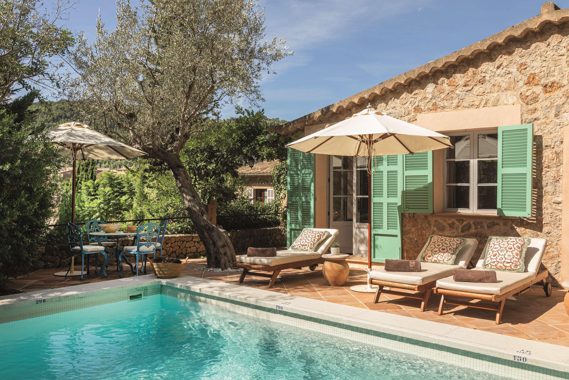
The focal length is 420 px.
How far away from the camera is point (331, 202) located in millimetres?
9875

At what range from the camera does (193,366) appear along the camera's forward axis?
4273 millimetres

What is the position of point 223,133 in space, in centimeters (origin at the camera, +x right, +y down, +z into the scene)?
(-155, -142, 1061)

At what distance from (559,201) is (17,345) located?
8013 millimetres

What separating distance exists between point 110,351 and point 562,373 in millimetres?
4437

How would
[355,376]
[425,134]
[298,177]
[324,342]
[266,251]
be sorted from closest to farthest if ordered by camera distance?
[355,376]
[324,342]
[425,134]
[266,251]
[298,177]

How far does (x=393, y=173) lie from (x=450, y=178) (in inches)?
43.0

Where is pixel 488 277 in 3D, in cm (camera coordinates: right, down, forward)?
(252, 108, 517)

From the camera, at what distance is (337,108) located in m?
9.30

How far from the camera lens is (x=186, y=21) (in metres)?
7.80

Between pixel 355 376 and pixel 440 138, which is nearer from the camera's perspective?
pixel 355 376

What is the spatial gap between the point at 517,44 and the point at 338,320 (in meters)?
5.73

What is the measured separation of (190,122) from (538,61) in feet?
21.1

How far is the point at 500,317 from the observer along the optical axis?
489cm

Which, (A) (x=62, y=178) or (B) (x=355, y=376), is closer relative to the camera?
(B) (x=355, y=376)

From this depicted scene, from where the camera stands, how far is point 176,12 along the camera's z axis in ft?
25.6

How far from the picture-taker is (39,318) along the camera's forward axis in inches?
226

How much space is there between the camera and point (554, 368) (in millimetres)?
3564

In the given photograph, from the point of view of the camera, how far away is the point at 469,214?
770cm

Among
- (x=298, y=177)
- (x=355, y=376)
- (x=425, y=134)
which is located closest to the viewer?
(x=355, y=376)

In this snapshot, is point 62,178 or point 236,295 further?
point 62,178

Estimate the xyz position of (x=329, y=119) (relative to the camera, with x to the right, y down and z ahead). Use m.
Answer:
(1.04, -1.61, 9.62)

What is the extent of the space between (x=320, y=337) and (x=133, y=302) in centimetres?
325
